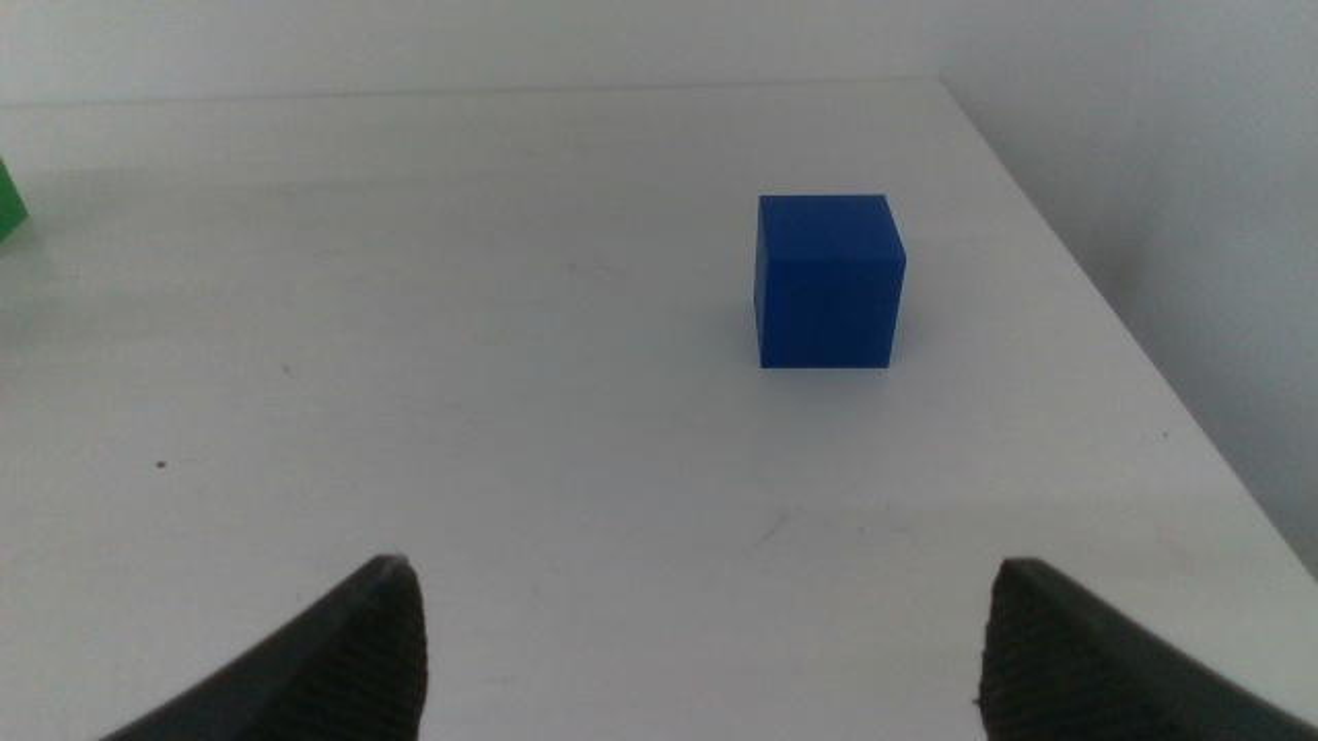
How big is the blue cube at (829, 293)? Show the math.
True span ≈ 6.9 cm
Endpoints: (829, 196), (829, 367)
Apparent span = 367 − 196 = 171 px
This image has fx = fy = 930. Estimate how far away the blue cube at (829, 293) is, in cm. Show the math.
Depth = focal length × true span / apparent span = 930 × 6.9 / 171 = 37.5 cm
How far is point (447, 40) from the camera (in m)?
0.585
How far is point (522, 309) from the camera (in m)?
0.408
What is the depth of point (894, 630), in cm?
27.2
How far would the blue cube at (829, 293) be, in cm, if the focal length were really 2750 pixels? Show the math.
Depth = focal length × true span / apparent span = 2750 × 6.9 / 171 = 111.0 cm
